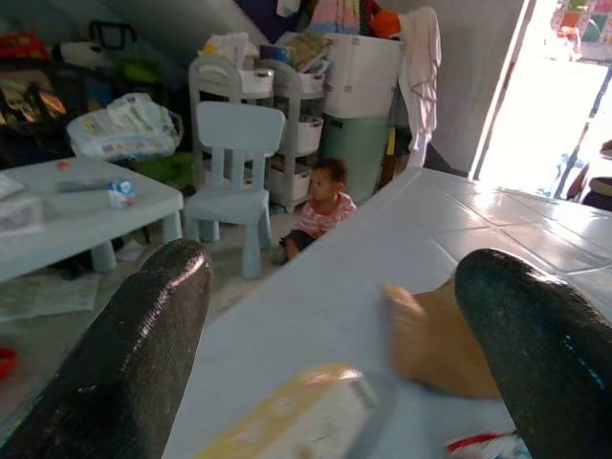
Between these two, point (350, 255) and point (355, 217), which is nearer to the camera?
point (350, 255)

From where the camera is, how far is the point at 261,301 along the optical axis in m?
0.309

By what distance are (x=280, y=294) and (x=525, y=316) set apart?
25.6cm

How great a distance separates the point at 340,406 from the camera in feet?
0.637

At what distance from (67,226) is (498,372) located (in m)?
1.031

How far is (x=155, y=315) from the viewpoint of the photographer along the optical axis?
2.72 inches

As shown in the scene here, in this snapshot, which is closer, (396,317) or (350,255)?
(396,317)

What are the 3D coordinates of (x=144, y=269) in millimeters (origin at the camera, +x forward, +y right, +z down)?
(87, -37, 9)

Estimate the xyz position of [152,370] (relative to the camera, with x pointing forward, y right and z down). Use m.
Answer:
(0.066, -0.027, 0.024)

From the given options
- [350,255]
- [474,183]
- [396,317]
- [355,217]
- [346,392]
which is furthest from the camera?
[474,183]

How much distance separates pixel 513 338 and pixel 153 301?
0.233 feet

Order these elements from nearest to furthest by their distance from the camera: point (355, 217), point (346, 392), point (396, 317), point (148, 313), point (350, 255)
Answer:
point (148, 313) < point (346, 392) < point (396, 317) < point (350, 255) < point (355, 217)

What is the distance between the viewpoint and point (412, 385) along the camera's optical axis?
24.2 centimetres

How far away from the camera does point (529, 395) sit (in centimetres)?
7.4

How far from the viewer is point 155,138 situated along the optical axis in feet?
5.142

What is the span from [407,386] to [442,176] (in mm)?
555

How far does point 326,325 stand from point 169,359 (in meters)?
0.223

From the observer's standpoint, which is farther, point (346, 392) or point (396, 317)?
point (396, 317)

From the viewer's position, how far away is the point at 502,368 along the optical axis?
0.083 metres

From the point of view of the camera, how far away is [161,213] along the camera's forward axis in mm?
1077

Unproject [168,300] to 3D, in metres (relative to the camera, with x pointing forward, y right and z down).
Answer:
(0.074, -0.027, 0.014)

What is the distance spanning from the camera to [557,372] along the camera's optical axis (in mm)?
67

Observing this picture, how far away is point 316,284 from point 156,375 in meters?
0.274
